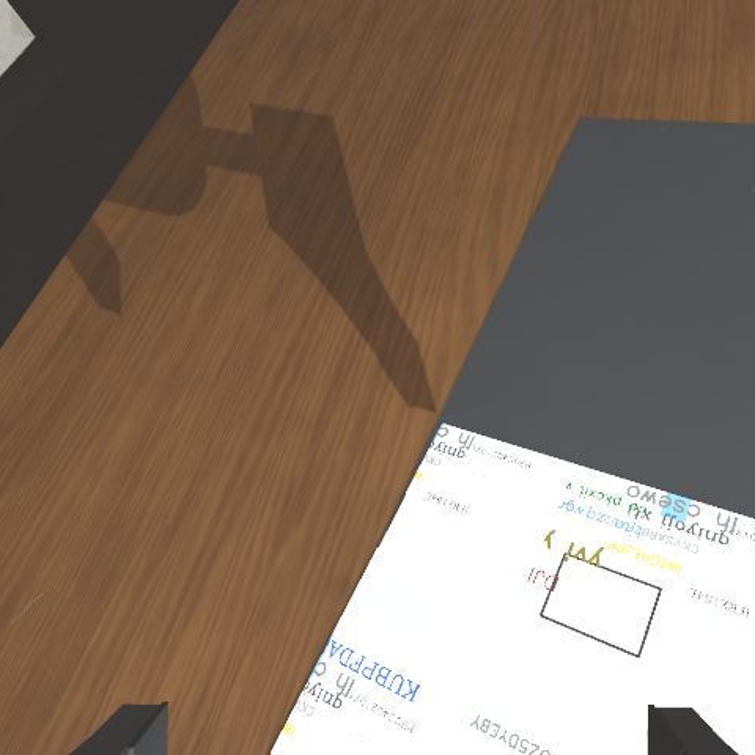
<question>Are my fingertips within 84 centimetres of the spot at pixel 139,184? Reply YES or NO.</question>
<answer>YES.</answer>
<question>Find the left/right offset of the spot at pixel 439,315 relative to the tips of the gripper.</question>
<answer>1.1 centimetres right.</answer>
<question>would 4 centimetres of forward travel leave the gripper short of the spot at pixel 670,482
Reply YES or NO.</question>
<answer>YES.</answer>
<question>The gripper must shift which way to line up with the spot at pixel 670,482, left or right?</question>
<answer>Right.</answer>
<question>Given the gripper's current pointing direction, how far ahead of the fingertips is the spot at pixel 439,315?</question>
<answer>16.0 centimetres.</answer>
